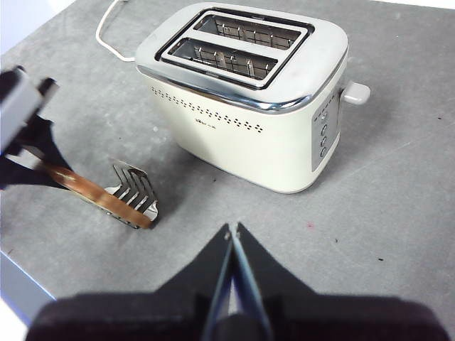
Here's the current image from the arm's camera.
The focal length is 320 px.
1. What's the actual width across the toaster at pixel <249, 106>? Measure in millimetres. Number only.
288
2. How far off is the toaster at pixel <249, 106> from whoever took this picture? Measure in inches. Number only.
12.8
